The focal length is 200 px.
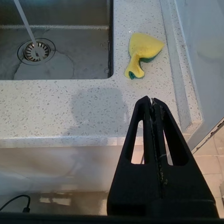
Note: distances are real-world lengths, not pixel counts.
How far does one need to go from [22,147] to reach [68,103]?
9.0 centimetres

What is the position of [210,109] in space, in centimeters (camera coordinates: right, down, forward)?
(11.7, -0.3, 22.6)

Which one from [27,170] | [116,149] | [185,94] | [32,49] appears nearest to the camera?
[185,94]

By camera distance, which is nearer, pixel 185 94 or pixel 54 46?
pixel 185 94

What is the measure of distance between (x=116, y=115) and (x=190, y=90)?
0.359ft

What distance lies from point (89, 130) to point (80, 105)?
42 mm

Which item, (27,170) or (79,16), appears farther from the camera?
(79,16)

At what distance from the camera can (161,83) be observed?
12.37 inches

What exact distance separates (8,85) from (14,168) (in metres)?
0.18

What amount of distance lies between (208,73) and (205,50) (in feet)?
0.10

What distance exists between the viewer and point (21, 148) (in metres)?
0.32

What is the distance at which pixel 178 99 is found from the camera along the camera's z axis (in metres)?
0.29

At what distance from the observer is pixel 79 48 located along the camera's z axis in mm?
651

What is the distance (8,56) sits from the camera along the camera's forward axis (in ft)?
2.11

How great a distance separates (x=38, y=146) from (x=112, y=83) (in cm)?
14.3

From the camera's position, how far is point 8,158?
0.36 m

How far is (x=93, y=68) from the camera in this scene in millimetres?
608

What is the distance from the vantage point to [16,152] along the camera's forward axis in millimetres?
337

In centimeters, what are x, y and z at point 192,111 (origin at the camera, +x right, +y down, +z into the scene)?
(10.5, -0.1, 24.9)

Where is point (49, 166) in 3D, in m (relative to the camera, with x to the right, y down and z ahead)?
(-0.121, 0.107, 0.406)

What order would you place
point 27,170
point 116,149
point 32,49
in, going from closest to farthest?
point 116,149, point 27,170, point 32,49

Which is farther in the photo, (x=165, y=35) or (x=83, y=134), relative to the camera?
(x=165, y=35)

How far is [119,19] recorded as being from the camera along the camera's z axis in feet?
1.29
